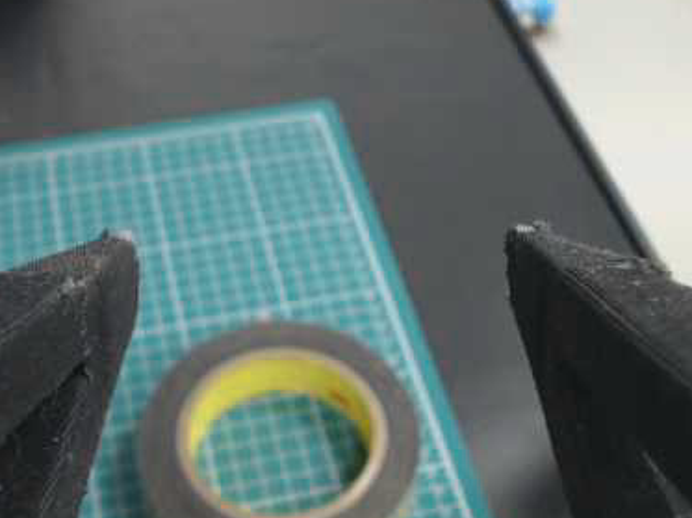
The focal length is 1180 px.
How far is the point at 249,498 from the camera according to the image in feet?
1.651

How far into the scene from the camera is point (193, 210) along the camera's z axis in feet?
1.991

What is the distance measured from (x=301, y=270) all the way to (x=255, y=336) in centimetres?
6.6

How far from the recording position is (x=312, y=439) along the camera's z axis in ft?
1.718

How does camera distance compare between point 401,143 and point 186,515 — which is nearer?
point 186,515

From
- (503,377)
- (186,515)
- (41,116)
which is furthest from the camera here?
(41,116)

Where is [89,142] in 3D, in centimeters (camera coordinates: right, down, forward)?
(-13.8, -6.3, 63.6)

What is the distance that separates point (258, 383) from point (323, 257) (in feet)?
0.283

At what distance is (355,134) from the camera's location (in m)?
0.651

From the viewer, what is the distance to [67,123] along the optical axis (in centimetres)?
64.5

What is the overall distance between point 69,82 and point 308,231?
174mm

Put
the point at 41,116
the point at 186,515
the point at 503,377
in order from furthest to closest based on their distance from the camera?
1. the point at 41,116
2. the point at 503,377
3. the point at 186,515

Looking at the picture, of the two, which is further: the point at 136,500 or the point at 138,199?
the point at 138,199

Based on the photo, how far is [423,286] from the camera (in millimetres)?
584

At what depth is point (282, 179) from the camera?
625 mm

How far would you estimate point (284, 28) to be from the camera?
70.6 cm

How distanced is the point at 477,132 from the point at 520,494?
225 millimetres

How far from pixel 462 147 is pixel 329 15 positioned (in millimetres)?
133

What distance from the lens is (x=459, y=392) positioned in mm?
545

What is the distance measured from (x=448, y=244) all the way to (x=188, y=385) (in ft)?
0.532

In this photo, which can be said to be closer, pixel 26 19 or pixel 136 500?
pixel 136 500

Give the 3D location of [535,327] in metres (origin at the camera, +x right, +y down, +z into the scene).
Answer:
(0.024, 0.009, 0.152)

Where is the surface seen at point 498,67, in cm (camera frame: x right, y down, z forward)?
(9.0, -11.3, 69.4)
